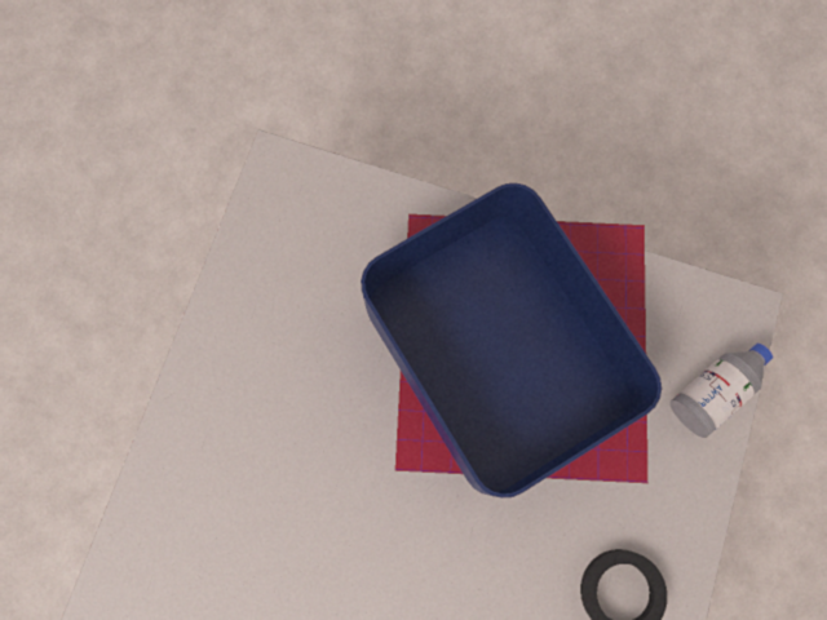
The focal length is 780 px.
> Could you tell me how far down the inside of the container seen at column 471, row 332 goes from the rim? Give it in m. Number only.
0.132
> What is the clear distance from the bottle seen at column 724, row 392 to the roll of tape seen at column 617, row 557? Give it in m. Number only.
0.180
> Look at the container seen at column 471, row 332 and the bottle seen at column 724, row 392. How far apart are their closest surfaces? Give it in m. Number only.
0.046
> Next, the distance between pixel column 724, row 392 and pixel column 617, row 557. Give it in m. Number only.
0.264
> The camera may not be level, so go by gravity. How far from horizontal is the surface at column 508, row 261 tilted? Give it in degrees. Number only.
0
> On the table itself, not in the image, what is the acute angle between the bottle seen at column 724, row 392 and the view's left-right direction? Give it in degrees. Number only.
40
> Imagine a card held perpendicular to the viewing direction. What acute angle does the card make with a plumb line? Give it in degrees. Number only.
78
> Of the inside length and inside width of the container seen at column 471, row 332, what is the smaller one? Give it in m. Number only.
0.259
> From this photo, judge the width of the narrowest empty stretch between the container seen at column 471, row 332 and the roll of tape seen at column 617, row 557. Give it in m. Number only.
0.135
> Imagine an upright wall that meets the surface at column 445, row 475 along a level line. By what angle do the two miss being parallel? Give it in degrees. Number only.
88
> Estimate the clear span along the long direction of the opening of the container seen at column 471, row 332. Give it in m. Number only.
0.340
